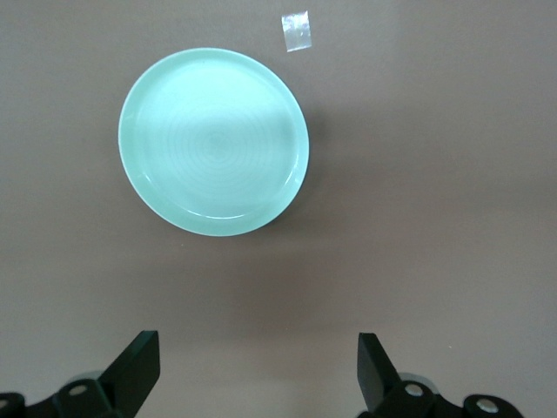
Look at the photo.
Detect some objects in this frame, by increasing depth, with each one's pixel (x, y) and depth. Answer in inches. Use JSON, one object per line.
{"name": "clear tape piece", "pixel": [296, 27], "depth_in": 12.1}
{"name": "light green plate", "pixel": [212, 141], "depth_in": 13.5}

